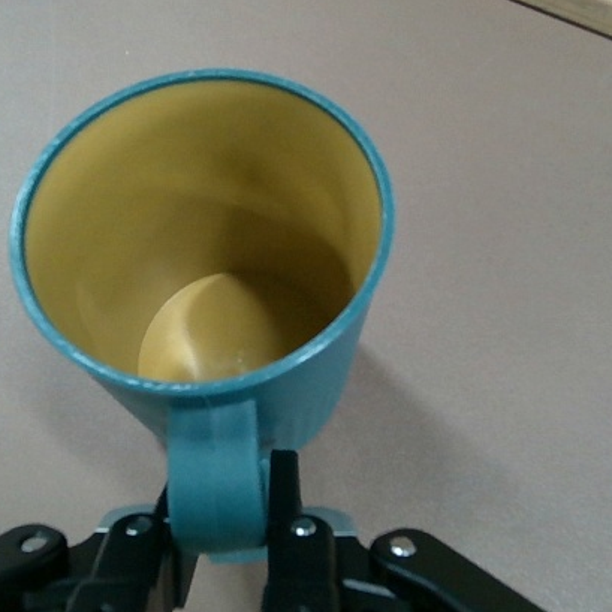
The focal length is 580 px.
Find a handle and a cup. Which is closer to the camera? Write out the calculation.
Handle: at (216, 482), depth ≈ 11.1 cm
Cup: at (199, 237), depth ≈ 19.4 cm
Compare the depths: 11.1 < 19.4
Closer: handle
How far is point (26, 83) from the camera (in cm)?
29.7
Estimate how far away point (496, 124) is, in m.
0.254
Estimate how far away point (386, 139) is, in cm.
25.6
